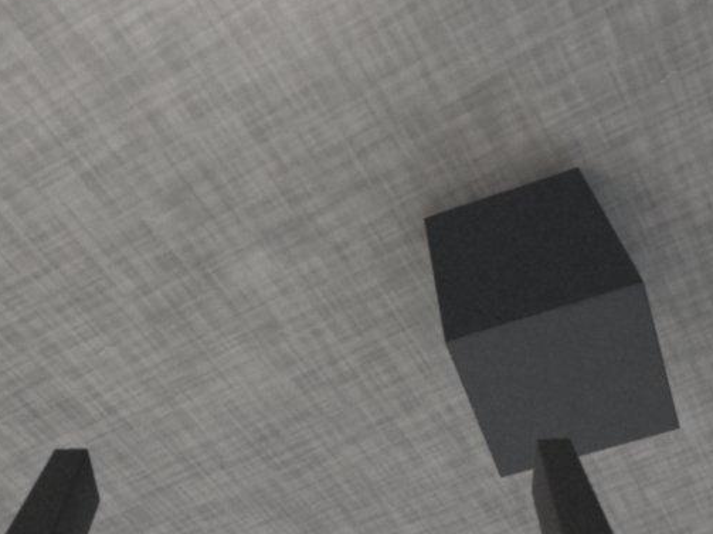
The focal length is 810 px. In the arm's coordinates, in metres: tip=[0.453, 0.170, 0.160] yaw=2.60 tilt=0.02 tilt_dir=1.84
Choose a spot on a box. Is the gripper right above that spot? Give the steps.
Box: at (547, 322)
Going straight down, the gripper lands at: (331, 70)
Offset right in the image ≈ 0.069 m
Offset up in the image ≈ -0.057 m
Image right, in the arm's axes = (cos(yaw), sin(yaw)) = (cos(2.60), sin(2.60)) = (-0.857, 0.516)
Image up, in the arm's axes = (-sin(yaw), cos(yaw)) = (-0.516, -0.857)
Move = offset right × image right + offset up × image up = 0.069 × (-0.857, 0.516) + (-0.057) × (-0.516, -0.857) = (-0.030, 0.084) m
Goal = tip + move = (0.453, 0.170) + (-0.030, 0.084) = (0.423, 0.254) m
Length of the move = √((-0.030)² + 0.084²) = 0.089 m
Lined up (within 0.02 m)? 0.089 ≥ 0.02, so no
